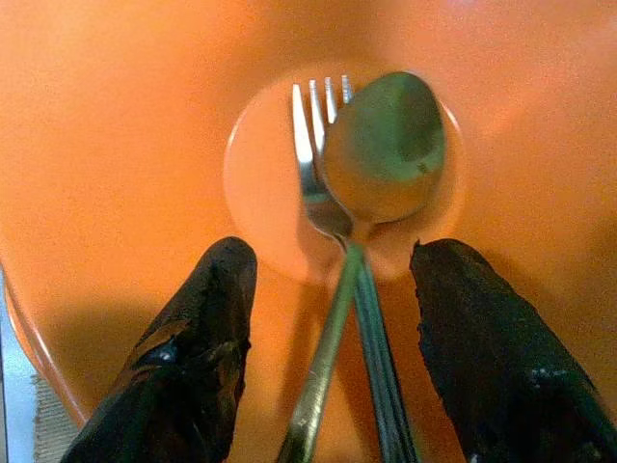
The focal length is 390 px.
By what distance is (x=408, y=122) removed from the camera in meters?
0.130

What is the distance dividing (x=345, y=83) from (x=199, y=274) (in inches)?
4.00

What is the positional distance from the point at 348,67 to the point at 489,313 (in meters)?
0.116

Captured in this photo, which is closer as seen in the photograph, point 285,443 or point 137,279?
point 285,443

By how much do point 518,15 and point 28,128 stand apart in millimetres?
168

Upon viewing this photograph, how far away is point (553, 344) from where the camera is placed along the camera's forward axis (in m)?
0.063

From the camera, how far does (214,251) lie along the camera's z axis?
0.090 meters

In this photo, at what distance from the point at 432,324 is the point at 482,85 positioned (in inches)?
4.24

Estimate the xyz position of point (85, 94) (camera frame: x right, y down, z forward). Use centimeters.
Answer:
(-7.0, -4.2, 12.1)

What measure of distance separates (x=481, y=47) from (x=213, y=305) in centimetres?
14.1

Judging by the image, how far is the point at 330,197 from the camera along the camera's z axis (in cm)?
13.7

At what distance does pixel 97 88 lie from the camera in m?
0.123

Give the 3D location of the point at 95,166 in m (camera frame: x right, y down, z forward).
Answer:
(-0.066, -0.019, 0.120)

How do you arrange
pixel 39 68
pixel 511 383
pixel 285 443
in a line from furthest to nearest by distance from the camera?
pixel 39 68 > pixel 285 443 > pixel 511 383

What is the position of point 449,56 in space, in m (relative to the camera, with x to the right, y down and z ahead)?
(0.054, -0.068, 0.152)

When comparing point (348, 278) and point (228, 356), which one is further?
point (348, 278)

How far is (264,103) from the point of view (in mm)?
150

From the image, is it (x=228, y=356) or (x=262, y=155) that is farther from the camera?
(x=262, y=155)

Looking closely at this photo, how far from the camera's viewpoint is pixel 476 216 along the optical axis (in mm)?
144

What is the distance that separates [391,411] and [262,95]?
117mm

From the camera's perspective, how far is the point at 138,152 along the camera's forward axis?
12.8 cm

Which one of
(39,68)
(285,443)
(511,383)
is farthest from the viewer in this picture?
(39,68)

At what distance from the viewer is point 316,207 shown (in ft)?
0.448
